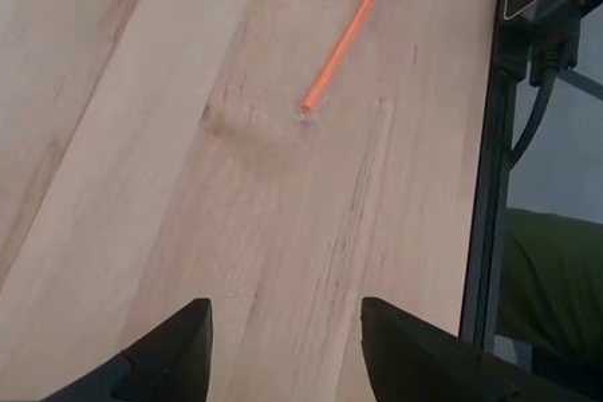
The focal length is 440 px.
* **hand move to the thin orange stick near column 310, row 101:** Right by 2 cm; up by 5 cm; forward by 13 cm
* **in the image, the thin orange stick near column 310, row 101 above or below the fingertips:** Above
